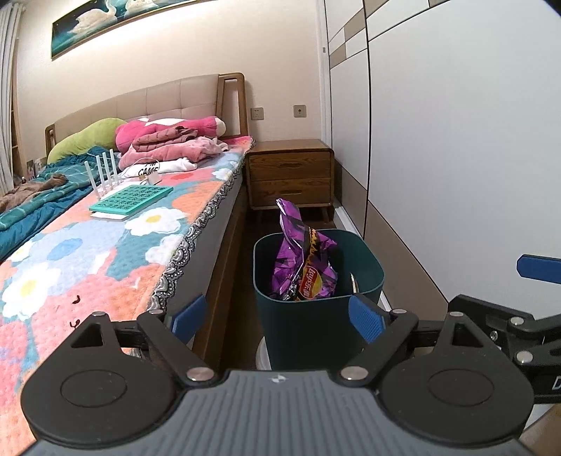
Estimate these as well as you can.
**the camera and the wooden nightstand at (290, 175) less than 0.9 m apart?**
no

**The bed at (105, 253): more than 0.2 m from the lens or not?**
yes

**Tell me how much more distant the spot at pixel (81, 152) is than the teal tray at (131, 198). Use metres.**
0.54 m

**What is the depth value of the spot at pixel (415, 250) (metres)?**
0.62 m

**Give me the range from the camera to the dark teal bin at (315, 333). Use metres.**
0.44 m

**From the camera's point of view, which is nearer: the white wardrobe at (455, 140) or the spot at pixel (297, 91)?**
the white wardrobe at (455, 140)

